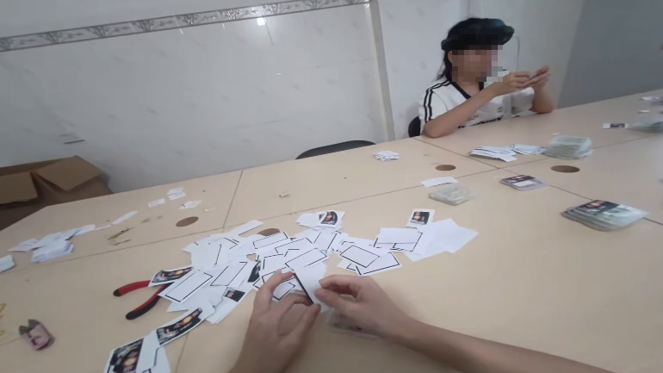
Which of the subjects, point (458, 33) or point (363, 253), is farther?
point (458, 33)

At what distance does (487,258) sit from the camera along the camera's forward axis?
15.57 inches

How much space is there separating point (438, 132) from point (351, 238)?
2.731ft

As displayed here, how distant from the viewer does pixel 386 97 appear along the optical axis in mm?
2071

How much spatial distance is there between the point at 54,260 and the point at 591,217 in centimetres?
107.8

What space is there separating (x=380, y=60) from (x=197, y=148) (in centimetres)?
150.1

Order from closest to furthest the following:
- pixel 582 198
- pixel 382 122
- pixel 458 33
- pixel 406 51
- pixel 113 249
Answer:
1. pixel 582 198
2. pixel 113 249
3. pixel 458 33
4. pixel 406 51
5. pixel 382 122

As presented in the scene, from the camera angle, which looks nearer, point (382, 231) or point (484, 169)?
point (382, 231)

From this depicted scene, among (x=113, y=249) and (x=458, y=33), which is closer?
(x=113, y=249)

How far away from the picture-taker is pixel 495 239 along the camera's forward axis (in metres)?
0.429

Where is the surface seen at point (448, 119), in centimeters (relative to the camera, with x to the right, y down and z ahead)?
(46.2, -34.8, 106.2)

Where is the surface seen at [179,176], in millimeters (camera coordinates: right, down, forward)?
(-1120, -92, 2056)

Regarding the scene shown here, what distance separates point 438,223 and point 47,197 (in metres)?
2.235

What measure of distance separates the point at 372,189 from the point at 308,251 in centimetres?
30.8

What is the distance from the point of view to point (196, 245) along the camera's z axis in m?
0.568

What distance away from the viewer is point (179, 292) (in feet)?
1.417

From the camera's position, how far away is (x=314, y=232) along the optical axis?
0.532 metres

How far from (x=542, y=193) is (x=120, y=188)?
2.586 m

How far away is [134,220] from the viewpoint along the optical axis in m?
0.773

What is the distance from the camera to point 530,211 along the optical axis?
488 millimetres

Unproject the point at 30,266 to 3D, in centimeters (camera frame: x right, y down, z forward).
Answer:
(-67.2, 23.8, 62.4)

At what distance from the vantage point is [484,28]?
0.942m

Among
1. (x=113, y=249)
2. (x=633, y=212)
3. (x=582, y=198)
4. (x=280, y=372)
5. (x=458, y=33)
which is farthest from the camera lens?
(x=458, y=33)
